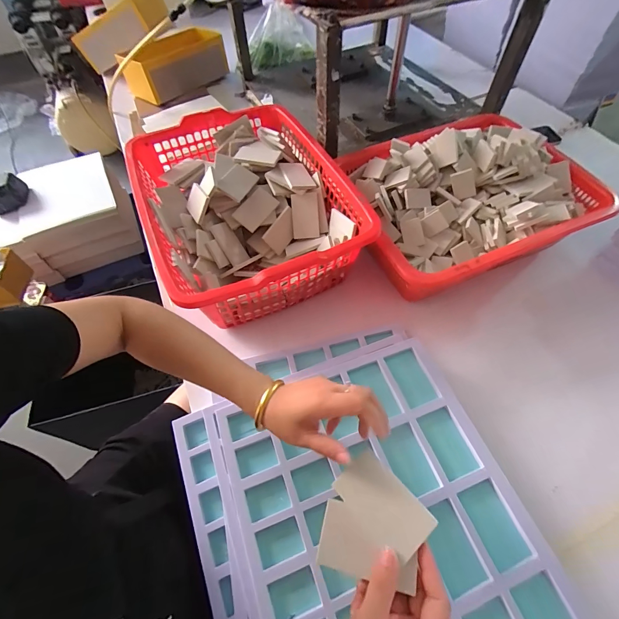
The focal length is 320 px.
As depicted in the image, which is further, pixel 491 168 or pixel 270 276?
pixel 491 168

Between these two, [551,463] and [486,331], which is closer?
[551,463]

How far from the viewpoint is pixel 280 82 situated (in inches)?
39.90

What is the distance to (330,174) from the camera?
63.9cm

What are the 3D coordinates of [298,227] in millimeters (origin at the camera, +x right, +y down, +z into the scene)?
(-24, -171, 678)

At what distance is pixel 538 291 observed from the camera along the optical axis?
0.643 m

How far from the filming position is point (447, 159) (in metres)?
0.628

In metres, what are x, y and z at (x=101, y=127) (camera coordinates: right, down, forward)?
(-1.138, -0.997, 1.776)

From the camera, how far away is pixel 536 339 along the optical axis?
1.977ft

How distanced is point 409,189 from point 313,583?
651mm

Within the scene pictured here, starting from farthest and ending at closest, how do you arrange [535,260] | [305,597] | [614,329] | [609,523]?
[535,260], [614,329], [609,523], [305,597]

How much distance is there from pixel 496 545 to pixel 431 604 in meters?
0.194

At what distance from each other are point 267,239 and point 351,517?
512mm

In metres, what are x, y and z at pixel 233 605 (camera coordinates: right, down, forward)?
(-0.094, 0.367, 0.402)

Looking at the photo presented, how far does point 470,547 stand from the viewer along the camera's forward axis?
0.406 meters

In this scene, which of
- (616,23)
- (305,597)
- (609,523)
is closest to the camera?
(305,597)

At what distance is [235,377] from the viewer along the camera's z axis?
1.264ft

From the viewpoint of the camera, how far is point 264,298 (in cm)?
55.9

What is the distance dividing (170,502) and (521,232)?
28.42 inches

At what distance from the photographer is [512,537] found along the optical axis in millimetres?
405

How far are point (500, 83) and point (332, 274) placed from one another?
63.7 centimetres

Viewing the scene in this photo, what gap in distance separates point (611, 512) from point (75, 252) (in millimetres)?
1753

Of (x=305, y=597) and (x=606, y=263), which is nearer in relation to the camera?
(x=305, y=597)
